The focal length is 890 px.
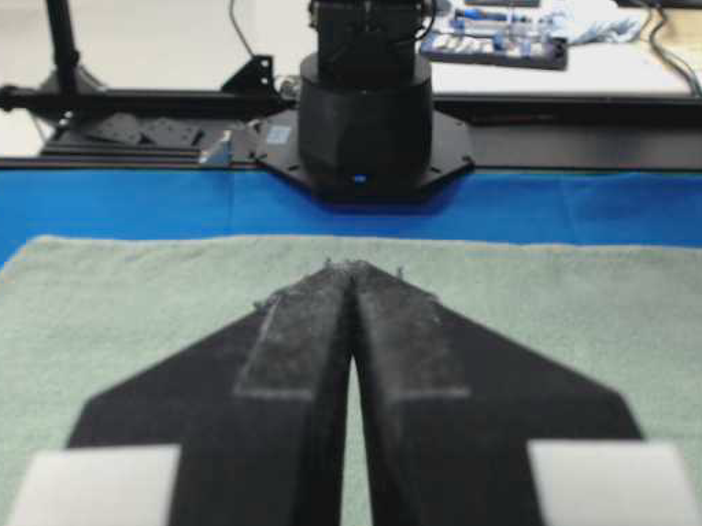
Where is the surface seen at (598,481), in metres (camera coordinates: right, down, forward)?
(0.022, 0.019, 0.079)

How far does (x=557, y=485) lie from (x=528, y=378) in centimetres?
2.0

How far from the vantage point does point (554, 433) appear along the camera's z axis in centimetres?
8.3

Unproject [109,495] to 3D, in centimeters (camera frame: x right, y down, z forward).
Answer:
(-2.1, 2.0, 7.8)

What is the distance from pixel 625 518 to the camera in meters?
0.079

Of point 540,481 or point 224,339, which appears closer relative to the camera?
point 540,481

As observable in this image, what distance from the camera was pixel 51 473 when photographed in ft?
0.257

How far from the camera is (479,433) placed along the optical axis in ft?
0.296

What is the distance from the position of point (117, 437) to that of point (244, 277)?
0.550 meters

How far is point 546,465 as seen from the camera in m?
0.080

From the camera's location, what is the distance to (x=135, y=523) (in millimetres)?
77

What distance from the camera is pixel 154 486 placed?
7.8 centimetres

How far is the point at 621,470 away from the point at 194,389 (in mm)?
44

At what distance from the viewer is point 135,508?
0.077m

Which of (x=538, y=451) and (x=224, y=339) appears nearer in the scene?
(x=538, y=451)

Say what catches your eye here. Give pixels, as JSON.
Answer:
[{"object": "towel", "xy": [630, 337]}]
